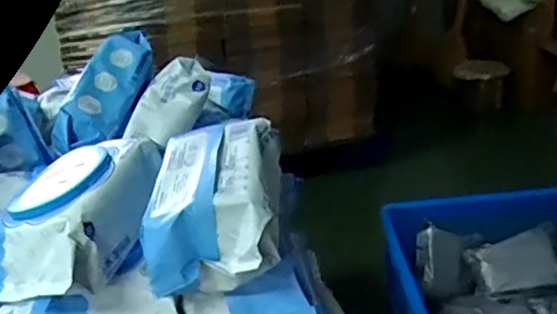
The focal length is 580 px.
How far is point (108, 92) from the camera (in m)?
0.679
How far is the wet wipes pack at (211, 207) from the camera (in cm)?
50.1
